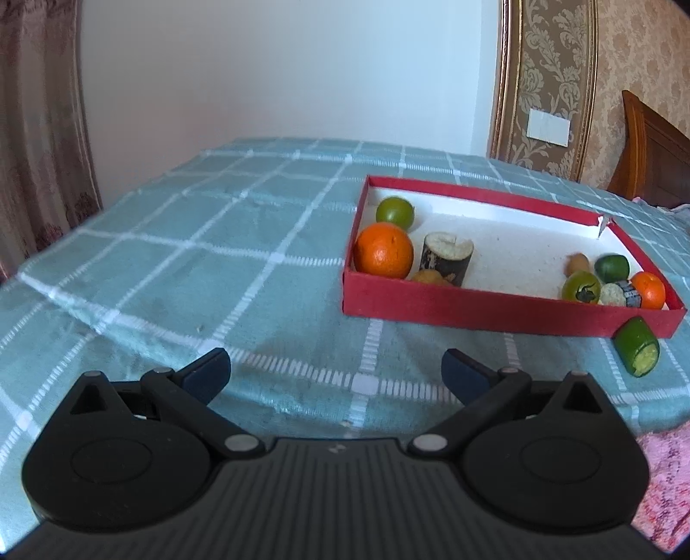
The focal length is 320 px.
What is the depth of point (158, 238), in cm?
27.7
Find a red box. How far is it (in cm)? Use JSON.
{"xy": [367, 296], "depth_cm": 18.8}
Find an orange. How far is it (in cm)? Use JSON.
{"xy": [384, 251], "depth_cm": 19.9}
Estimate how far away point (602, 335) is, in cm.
17.5
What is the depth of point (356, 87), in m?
0.752
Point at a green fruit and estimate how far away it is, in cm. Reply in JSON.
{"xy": [396, 210], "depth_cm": 27.3}
